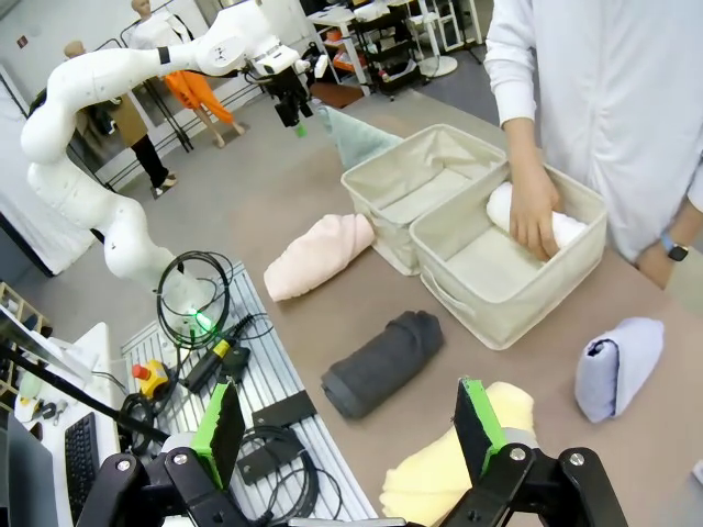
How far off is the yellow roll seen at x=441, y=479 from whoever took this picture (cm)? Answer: About 44.3 centimeters.
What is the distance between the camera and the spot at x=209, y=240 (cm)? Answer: About 270.1 centimeters.
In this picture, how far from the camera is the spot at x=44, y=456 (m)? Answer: About 0.815 meters.
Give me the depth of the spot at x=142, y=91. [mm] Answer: About 3542 millimeters.
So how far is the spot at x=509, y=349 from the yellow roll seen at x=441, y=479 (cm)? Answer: About 24.7 centimeters.
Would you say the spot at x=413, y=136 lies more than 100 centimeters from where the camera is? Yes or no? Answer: No.
